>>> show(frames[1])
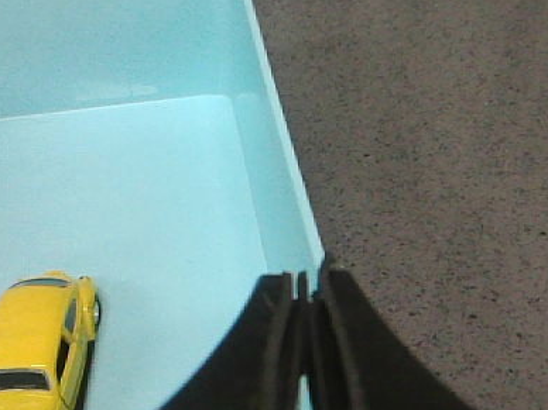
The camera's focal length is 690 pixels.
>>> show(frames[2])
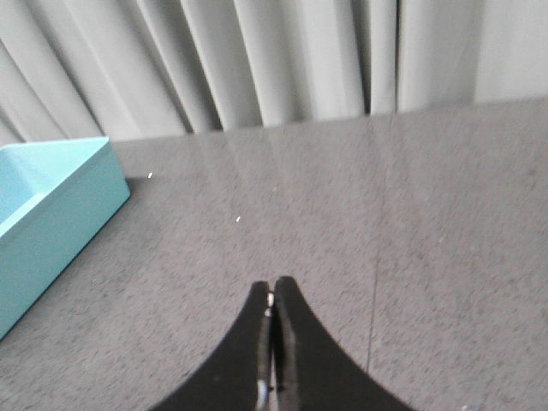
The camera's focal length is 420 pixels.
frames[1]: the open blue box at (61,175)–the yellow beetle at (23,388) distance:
15.7 cm
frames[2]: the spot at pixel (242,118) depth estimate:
81.3 cm
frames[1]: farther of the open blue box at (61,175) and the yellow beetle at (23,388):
the open blue box
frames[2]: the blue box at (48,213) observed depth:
53.9 cm
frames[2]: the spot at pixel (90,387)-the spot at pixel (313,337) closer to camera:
the spot at pixel (313,337)
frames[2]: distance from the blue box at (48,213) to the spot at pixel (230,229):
23.0 cm
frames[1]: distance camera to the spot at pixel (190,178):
41.4 cm
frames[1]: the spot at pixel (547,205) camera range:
40.3 cm
